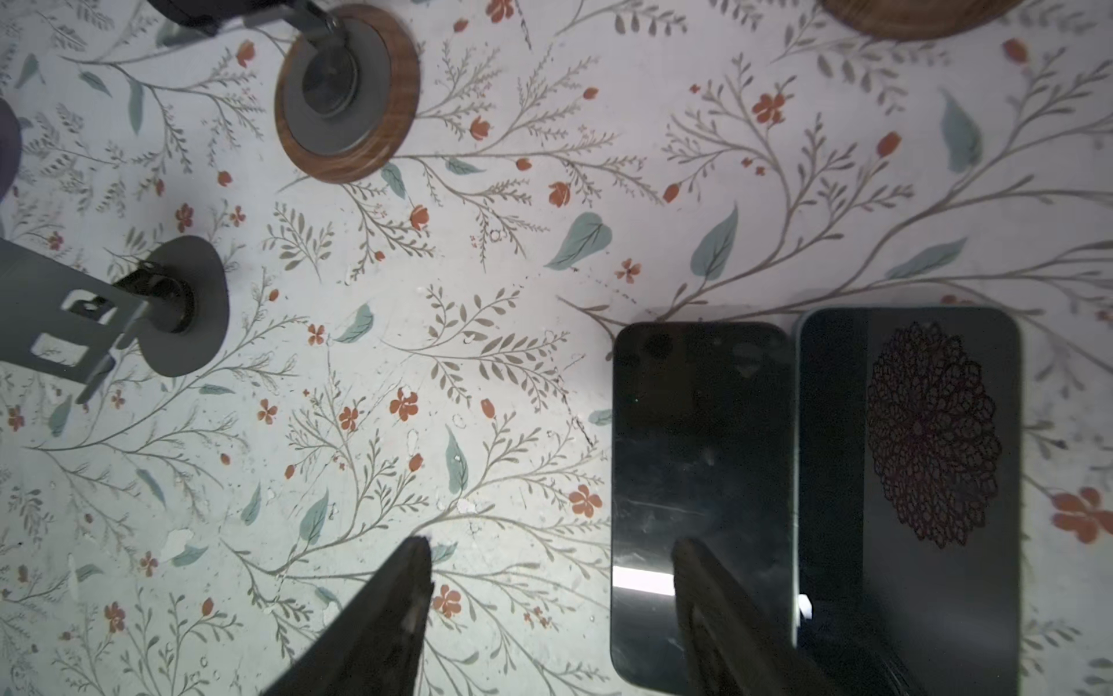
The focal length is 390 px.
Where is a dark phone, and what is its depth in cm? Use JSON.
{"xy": [705, 414], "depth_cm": 16.2}
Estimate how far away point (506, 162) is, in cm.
19.8
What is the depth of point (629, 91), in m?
0.18
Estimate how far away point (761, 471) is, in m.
0.16
